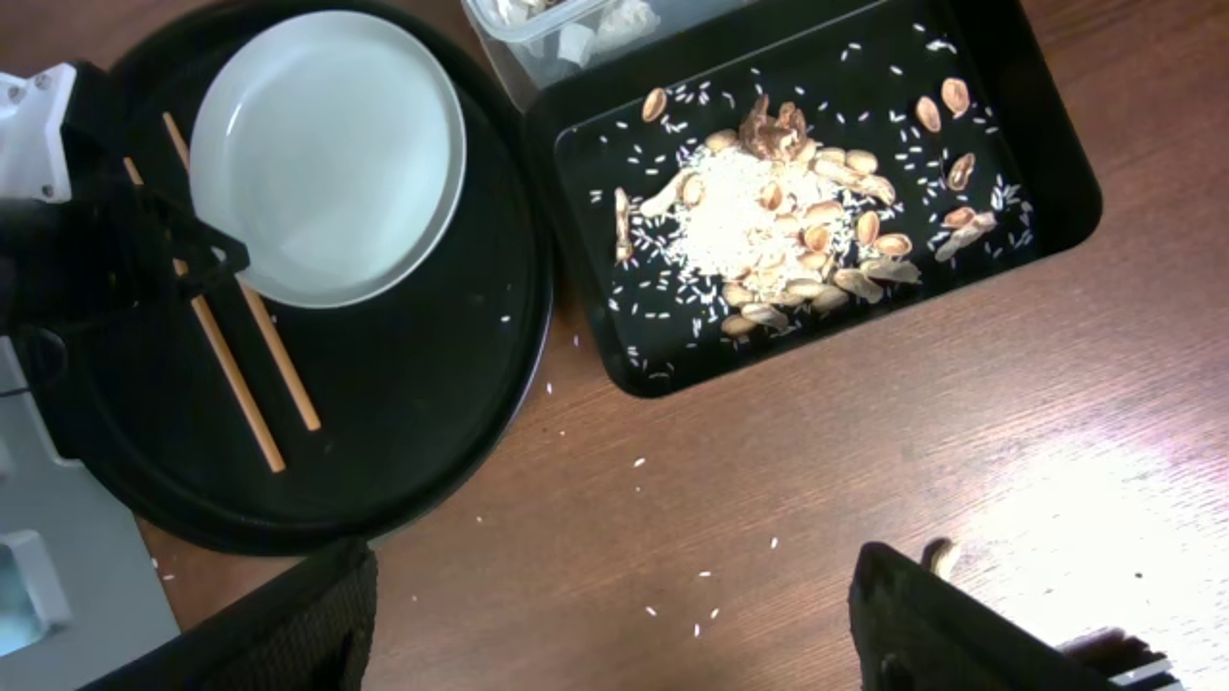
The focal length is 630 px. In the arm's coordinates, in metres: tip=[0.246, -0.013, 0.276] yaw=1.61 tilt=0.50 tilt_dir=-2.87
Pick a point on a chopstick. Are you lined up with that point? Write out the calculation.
Chopstick: pixel (258, 308)
Spot straight below the gripper: (669, 428)
Offset right in the image ≈ -0.271 m
Offset up in the image ≈ 0.075 m
Image right, in the arm's axes = (cos(yaw), sin(yaw)) = (cos(1.61), sin(1.61)) = (-0.039, 0.999)
Image up, in the arm's axes = (-sin(yaw), cos(yaw)) = (-0.999, -0.039)
Move = offset right × image right + offset up × image up = -0.271 × (-0.039, 0.999) + 0.075 × (-0.999, -0.039) = (-0.064, -0.274) m
Goal = tip + move = (0.246, -0.013) + (-0.064, -0.274) = (0.182, -0.287) m
Length of the move = √((-0.064)² + (-0.274)²) = 0.281 m
Lined up (within 0.02 m)? 0.281 ≥ 0.02, so no
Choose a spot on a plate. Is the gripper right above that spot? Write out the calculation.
Plate: pixel (331, 123)
Spot straight below the gripper: (669, 428)
Offset right in the image ≈ -0.221 m
Offset up in the image ≈ 0.196 m
Image right, in the arm's axes = (cos(yaw), sin(yaw)) = (cos(1.61), sin(1.61)) = (-0.039, 0.999)
Image up, in the arm's axes = (-sin(yaw), cos(yaw)) = (-0.999, -0.039)
Move = offset right × image right + offset up × image up = -0.221 × (-0.039, 0.999) + 0.196 × (-0.999, -0.039) = (-0.187, -0.228) m
Goal = tip + move = (0.246, -0.013) + (-0.187, -0.228) = (0.059, -0.241) m
Length of the move = √((-0.187)² + (-0.228)²) = 0.295 m
Lined up (within 0.02 m)? 0.295 ≥ 0.02, so no
